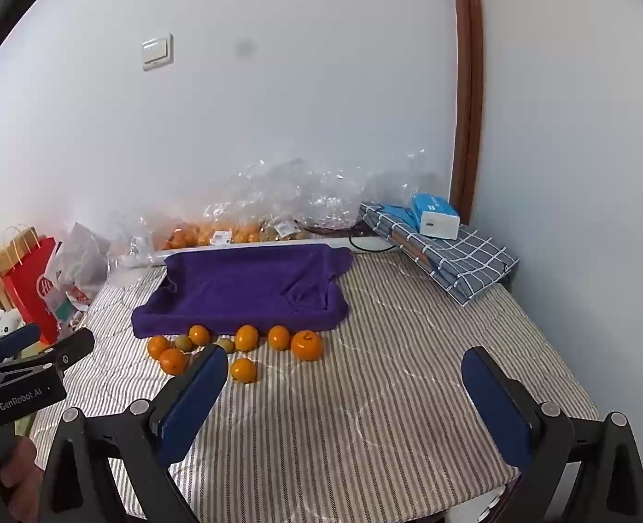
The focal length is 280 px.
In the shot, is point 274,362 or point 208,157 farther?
point 208,157

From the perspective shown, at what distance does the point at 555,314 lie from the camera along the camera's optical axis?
1.372ft

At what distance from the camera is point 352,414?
0.994ft

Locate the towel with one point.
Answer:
(248, 285)

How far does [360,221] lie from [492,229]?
355 millimetres

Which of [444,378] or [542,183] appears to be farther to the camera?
[542,183]

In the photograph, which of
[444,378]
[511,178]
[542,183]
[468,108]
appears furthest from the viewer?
[468,108]

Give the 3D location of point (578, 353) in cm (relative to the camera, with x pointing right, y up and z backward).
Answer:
(47.5, -17.2, -34.3)

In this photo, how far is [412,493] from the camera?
0.210m

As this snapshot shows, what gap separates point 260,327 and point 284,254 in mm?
201

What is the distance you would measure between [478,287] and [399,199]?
1.119ft

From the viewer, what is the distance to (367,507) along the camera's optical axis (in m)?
0.203

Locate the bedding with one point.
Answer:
[363, 437]

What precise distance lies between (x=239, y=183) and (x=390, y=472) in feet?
2.227

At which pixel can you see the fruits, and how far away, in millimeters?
(243, 345), 387 millimeters

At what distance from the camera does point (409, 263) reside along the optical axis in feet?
1.883

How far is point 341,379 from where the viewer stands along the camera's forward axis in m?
0.350

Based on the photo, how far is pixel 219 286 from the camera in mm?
525

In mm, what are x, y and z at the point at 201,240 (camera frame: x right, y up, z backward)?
(-297, 52, -660)

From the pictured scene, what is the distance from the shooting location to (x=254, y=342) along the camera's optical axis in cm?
39.6
